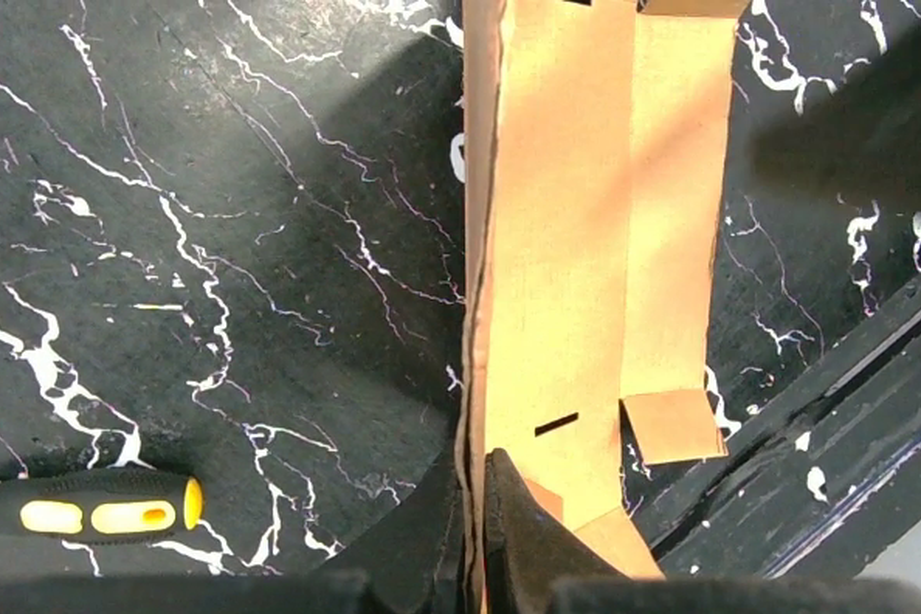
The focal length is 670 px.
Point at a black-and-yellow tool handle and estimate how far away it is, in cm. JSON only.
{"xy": [118, 503], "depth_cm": 25.5}
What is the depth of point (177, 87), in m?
0.242
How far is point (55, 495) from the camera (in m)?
0.253
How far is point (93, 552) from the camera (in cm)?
28.7
